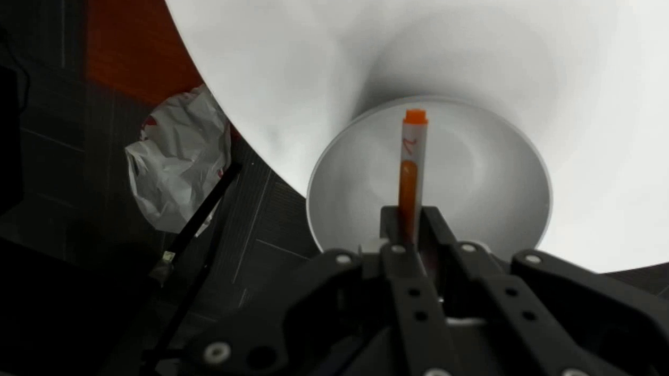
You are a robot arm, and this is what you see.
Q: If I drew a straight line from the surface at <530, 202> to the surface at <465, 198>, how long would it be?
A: about 6.1 cm
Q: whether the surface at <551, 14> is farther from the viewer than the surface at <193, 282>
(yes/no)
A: no
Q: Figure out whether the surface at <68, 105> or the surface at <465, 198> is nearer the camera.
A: the surface at <465, 198>
